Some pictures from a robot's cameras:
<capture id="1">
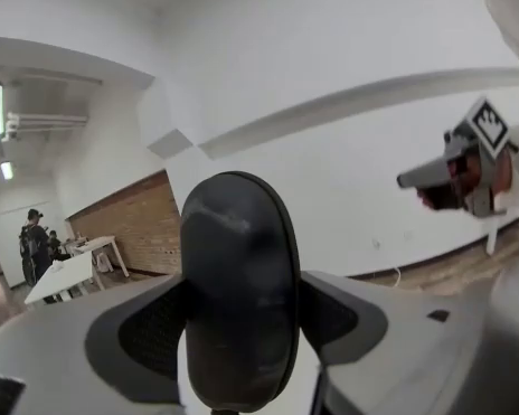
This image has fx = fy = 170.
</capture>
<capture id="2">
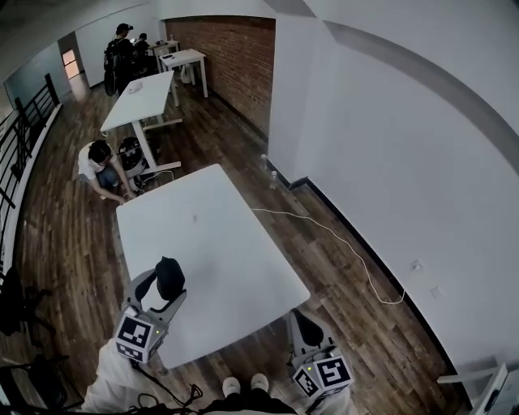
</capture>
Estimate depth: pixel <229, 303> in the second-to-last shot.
9.2cm
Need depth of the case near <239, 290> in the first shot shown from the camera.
9.1cm
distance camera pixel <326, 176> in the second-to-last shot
120.5cm
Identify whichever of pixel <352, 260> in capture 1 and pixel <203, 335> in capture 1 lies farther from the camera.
pixel <352, 260> in capture 1
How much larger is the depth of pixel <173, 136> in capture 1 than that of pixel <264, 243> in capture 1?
95.6cm
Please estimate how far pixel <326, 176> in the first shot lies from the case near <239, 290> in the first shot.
124.8cm
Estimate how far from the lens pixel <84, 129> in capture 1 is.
145.7cm
